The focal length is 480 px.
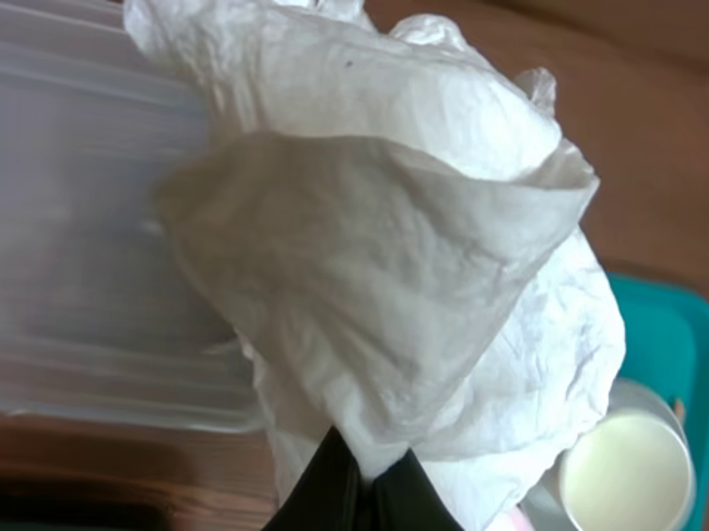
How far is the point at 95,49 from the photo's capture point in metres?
0.300

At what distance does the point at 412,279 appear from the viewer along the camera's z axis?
0.087 m

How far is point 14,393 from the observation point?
12.14 inches

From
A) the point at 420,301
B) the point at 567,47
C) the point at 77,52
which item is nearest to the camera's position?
the point at 420,301

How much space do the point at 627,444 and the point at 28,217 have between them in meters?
0.377

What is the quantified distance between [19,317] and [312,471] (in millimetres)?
313

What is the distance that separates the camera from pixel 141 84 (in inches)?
11.96

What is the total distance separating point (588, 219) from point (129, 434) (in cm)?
35.8

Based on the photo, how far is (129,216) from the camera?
31.1 cm

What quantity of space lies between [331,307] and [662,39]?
0.404 m

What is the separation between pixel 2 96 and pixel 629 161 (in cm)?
43.1

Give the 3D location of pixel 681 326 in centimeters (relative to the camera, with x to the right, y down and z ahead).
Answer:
(25.1, 4.7, 35.8)

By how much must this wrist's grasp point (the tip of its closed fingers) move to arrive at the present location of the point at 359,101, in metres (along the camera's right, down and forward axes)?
(0.000, -0.074, 0.023)

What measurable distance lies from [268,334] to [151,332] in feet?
0.821

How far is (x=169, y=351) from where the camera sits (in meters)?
0.318

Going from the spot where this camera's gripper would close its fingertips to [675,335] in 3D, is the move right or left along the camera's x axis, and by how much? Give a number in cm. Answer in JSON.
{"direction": "right", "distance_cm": 24.4}

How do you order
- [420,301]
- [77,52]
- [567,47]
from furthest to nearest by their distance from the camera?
[567,47] > [77,52] > [420,301]

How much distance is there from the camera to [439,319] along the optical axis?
8.6 centimetres

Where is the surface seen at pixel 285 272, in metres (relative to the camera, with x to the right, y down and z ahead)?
(-0.013, 0.001, 0.095)

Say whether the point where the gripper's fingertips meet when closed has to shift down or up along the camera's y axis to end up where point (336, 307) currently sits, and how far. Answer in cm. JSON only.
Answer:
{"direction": "up", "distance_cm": 2.6}

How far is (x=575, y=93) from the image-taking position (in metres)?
0.354

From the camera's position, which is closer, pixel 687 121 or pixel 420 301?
pixel 420 301

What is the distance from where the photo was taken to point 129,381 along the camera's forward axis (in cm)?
31.6

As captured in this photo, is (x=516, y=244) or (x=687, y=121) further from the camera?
(x=687, y=121)

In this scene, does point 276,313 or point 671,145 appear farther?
point 671,145

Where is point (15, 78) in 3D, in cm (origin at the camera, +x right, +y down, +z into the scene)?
(-20.7, -11.4, 29.6)

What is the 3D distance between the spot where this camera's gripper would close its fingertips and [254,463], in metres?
0.261
